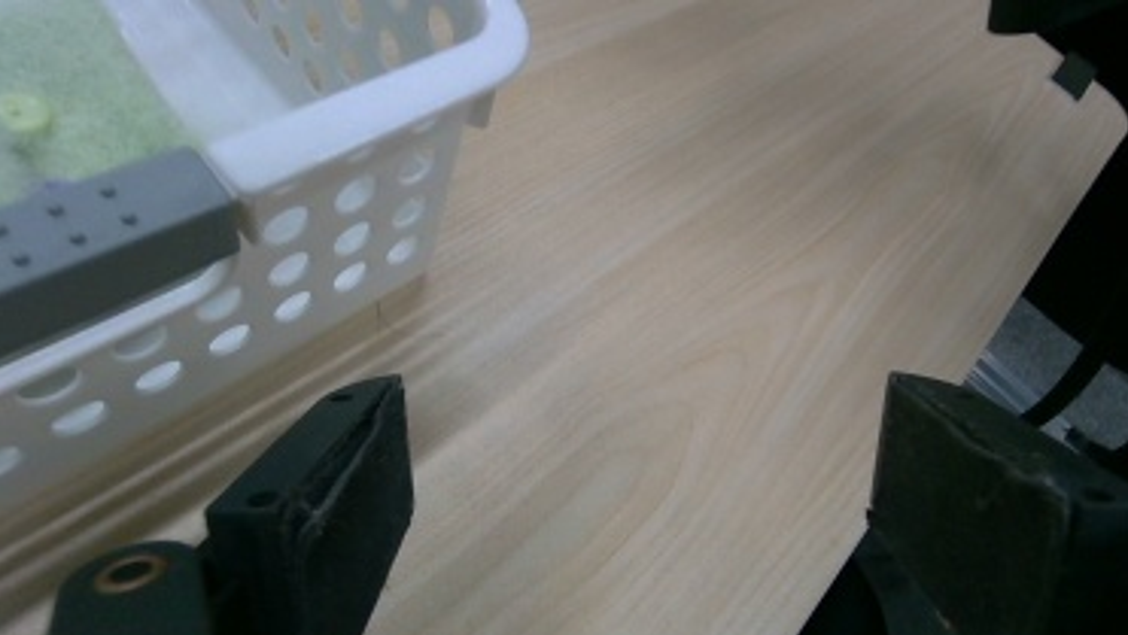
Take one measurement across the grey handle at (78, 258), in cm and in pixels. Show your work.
True size ≈ 1.7 cm
Endpoints: (46, 184), (103, 314)
Size in the image = sqrt((103 - 46)^2 + (314 - 184)^2) = 142 px
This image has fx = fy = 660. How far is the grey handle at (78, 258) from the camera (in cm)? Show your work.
Distance from the camera = focal length * true size / size in the image = 660 * 1.7 / 142 = 7.9 cm
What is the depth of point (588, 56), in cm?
25.8
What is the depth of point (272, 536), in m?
0.062
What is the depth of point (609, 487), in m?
0.173
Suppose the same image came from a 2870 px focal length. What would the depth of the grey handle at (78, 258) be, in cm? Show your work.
Distance from the camera = focal length * true size / size in the image = 2870 * 1.7 / 142 = 34.4 cm
